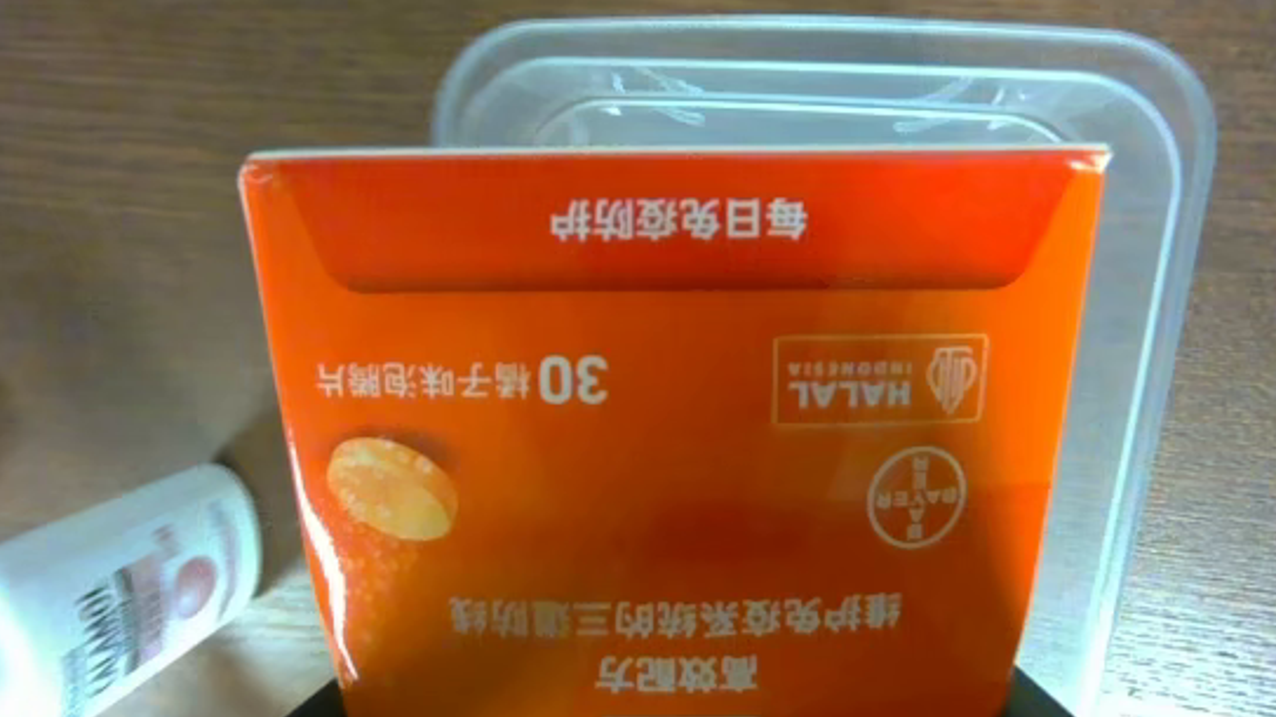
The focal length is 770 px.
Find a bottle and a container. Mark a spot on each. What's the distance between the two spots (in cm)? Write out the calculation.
Bottle: pixel (62, 617), depth ≈ 20.9 cm
Container: pixel (720, 78), depth ≈ 22.6 cm
Gap in the image plane ≈ 24.1 cm
Depth gap = 22.6 - 20.9 = 1.7 cm
Total distance = √(gap in the image plane² + depth gap²) = √(24.1² + 1.7²) = 24.2 cm
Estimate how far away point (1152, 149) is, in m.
0.209
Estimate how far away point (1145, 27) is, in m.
0.203
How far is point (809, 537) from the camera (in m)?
0.064
